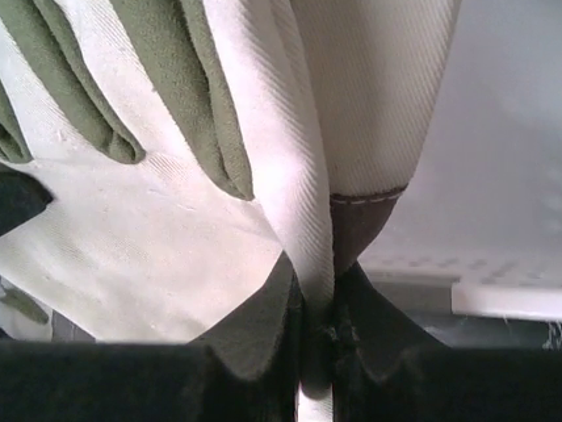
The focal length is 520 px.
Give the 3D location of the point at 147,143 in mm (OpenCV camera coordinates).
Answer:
(-32, -16, 127)

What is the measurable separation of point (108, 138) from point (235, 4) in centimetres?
6.8

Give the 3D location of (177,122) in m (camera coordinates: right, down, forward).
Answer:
(-0.022, -0.019, 0.112)

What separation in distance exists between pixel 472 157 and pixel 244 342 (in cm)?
22.7

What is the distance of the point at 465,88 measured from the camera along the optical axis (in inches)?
10.84

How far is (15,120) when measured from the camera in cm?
13.7

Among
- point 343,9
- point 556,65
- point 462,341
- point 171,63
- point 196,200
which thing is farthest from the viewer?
point 462,341

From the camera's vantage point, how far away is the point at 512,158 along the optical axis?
26.0cm

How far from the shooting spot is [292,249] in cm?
9.8

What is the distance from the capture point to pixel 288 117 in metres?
0.082

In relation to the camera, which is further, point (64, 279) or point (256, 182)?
point (64, 279)

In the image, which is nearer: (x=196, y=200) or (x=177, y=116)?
(x=177, y=116)

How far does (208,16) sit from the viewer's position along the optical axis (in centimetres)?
8.0

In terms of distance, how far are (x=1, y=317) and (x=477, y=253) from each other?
0.479m

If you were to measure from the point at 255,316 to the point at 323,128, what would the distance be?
0.116ft

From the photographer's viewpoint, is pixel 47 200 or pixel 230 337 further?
pixel 47 200

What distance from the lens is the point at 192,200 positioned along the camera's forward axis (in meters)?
0.138

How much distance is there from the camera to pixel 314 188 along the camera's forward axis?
8.8 centimetres

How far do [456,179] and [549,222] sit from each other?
0.054 m

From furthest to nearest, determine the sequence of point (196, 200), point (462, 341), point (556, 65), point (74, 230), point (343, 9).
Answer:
point (462, 341), point (556, 65), point (74, 230), point (196, 200), point (343, 9)

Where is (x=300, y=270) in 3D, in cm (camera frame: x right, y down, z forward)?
(0.4, 1.1, 10.0)

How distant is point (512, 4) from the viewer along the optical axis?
260mm
